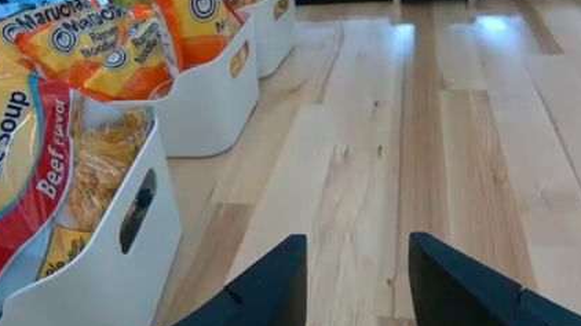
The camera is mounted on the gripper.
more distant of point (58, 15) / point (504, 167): Point (58, 15)
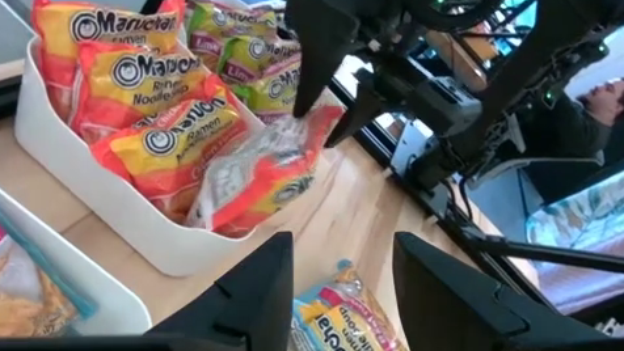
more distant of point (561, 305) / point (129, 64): Point (561, 305)
